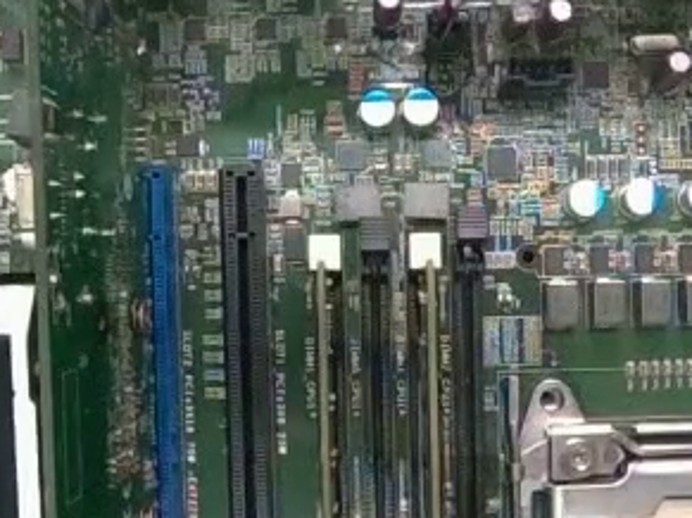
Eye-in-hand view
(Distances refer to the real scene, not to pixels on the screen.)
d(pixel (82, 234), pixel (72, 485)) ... 0.041 m
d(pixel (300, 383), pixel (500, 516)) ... 0.054 m
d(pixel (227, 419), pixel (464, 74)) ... 0.093 m
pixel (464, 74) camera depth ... 0.213 m
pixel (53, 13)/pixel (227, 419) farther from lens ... Pixel (227, 419)
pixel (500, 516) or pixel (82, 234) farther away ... Pixel (500, 516)
